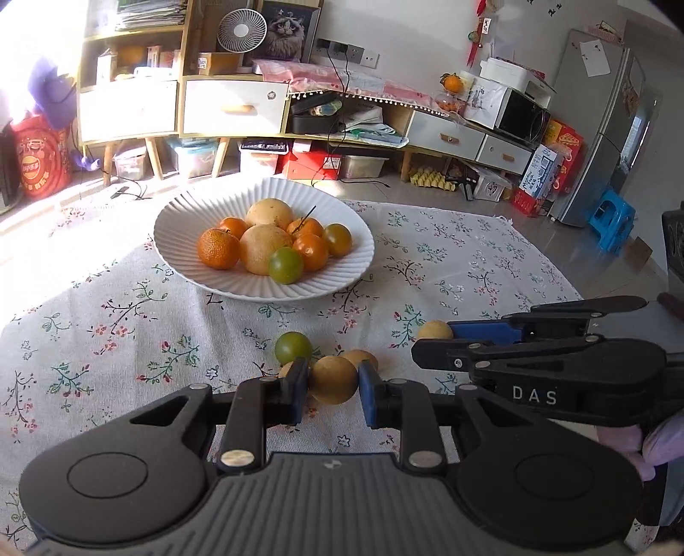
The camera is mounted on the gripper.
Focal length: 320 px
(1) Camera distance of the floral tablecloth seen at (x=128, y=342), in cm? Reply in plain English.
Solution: About 19.4 centimetres.
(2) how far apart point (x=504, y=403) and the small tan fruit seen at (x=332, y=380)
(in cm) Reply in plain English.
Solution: Somewhere around 7.5 centimetres.
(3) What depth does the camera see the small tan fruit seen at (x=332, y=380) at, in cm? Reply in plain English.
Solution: 13.5 centimetres or so.
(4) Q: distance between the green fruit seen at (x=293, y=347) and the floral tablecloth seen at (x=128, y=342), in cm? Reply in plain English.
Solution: Best guess: 12.1 centimetres.
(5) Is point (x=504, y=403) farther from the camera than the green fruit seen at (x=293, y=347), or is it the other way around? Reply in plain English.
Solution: Looks like the green fruit seen at (x=293, y=347).
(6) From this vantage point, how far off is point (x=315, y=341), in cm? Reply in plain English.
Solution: Its depth is about 24.3 centimetres.
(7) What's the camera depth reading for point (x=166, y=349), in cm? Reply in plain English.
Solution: I'd say 20.1 centimetres.
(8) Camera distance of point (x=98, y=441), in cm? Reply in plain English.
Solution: Depth: 5.4 centimetres.
